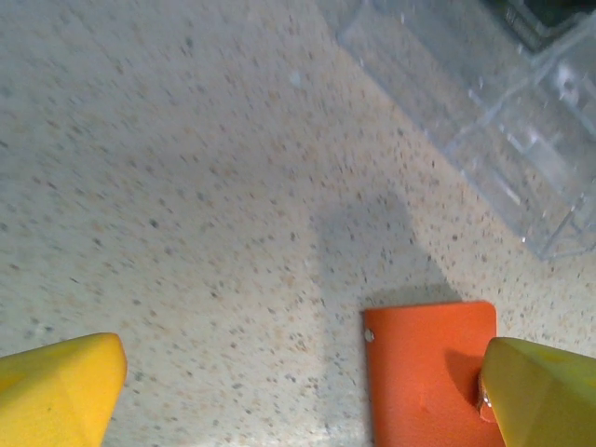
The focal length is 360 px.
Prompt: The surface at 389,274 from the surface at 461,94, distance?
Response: 0.135 meters

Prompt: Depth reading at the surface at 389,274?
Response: 0.213 meters

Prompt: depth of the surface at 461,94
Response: 0.245 meters

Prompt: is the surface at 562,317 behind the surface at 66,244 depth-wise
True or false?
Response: true

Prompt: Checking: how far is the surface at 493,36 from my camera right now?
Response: 0.213 meters

